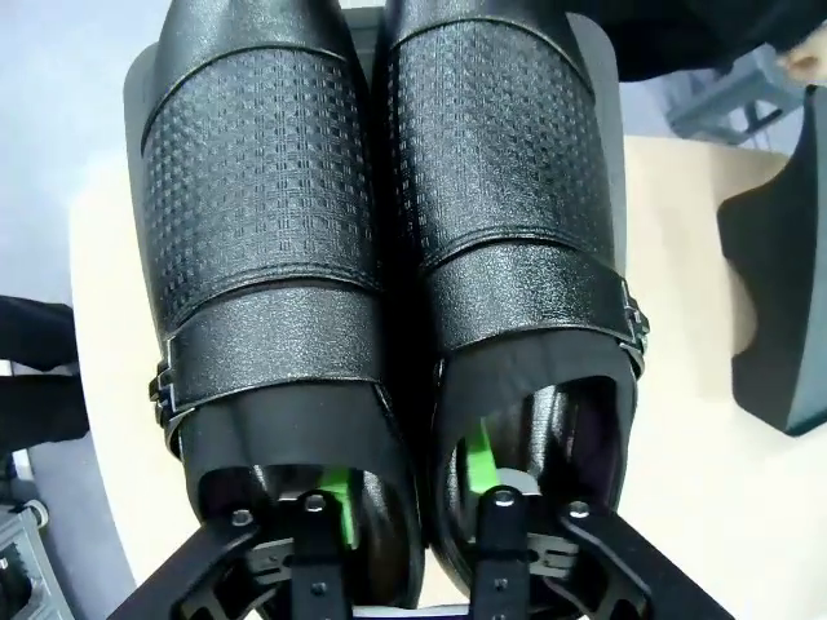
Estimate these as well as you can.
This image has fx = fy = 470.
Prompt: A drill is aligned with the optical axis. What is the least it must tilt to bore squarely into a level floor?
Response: About 7°

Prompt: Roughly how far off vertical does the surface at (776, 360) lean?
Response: About 0°

